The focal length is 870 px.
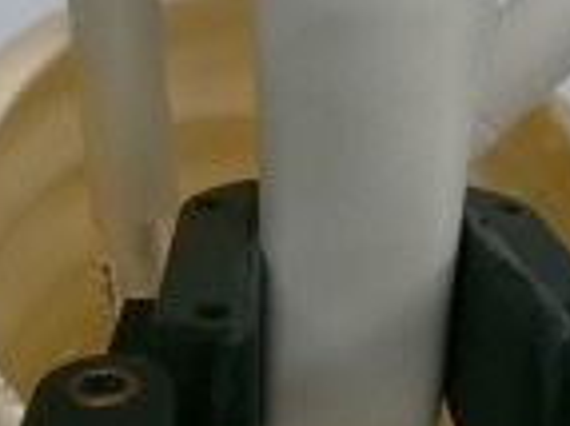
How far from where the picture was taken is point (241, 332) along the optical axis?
0.075 metres

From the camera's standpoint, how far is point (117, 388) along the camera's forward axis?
0.237 ft

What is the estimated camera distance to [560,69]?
0.351 ft

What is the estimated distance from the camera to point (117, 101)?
0.346 feet

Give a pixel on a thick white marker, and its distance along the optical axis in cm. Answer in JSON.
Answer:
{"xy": [376, 73], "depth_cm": 7.2}

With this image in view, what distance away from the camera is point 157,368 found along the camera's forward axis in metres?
0.073

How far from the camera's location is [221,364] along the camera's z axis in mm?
74

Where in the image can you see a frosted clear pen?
(121, 53)

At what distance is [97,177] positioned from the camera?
0.107m

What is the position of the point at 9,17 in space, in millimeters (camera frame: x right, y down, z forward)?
(-75, -53, 237)

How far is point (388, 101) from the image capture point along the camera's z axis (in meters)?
0.073
